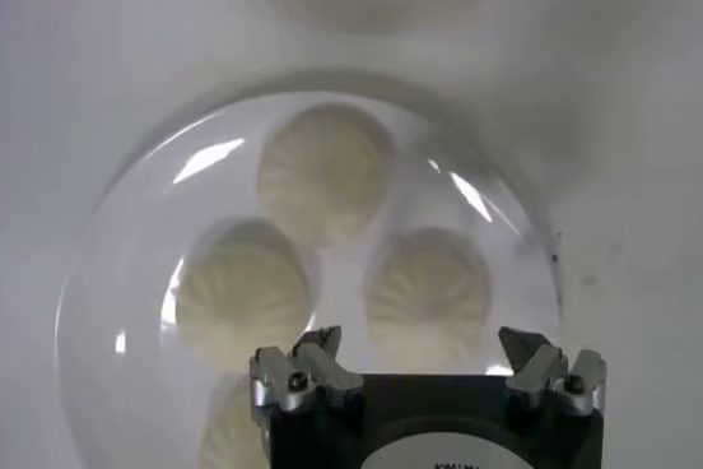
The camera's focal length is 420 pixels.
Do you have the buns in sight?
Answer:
yep
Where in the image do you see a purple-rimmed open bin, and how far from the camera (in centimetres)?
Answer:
not in the image
